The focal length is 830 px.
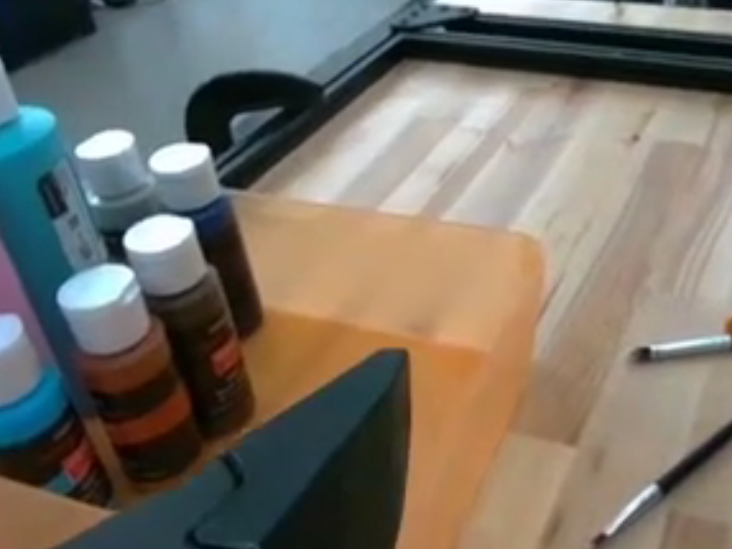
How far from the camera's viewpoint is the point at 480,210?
51.1 centimetres

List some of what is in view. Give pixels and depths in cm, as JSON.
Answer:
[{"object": "orange tray", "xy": [455, 317], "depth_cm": 40.9}]

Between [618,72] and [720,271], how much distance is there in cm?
26.5

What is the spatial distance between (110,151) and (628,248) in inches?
10.75

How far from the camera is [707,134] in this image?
0.550m

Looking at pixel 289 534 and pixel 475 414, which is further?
pixel 475 414

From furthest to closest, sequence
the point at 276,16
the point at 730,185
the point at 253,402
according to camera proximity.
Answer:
the point at 276,16
the point at 730,185
the point at 253,402

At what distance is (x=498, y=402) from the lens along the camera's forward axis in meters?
0.333

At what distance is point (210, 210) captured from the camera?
1.314ft

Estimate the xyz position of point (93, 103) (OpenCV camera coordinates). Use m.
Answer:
(-0.883, -0.567, 2.919)

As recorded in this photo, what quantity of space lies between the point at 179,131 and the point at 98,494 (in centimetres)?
243.8

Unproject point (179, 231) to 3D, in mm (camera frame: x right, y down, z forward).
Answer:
(-71, -17, 342)

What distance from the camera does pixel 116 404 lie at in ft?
1.089

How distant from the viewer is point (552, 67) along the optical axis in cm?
66.3

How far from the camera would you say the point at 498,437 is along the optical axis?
352 mm

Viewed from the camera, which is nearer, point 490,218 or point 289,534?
point 289,534

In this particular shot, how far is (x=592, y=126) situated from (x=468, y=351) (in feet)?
0.825

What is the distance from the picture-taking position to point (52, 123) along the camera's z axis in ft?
1.154
